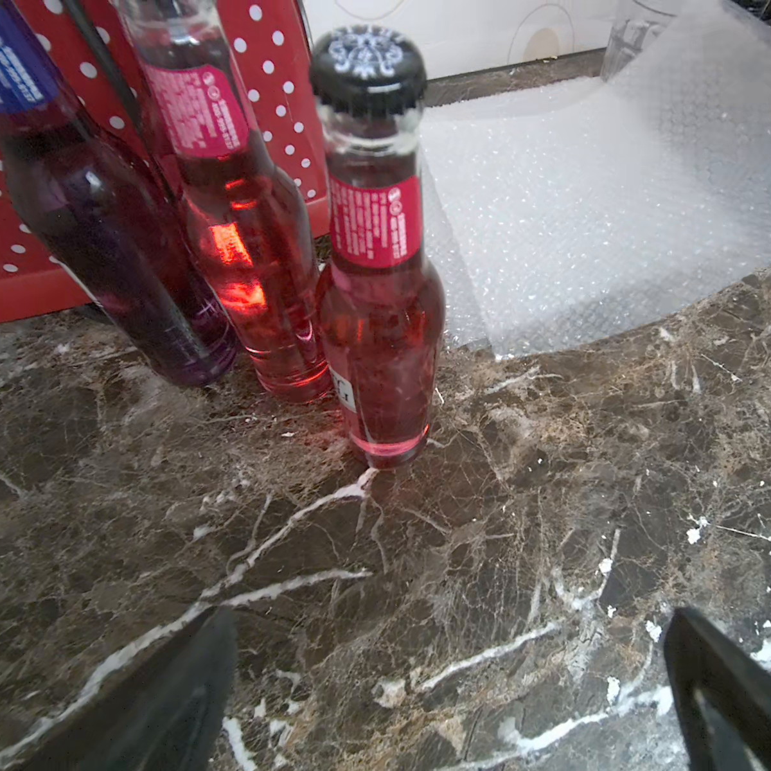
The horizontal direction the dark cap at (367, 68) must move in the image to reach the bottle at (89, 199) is left.
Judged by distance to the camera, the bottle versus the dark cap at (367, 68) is farther.
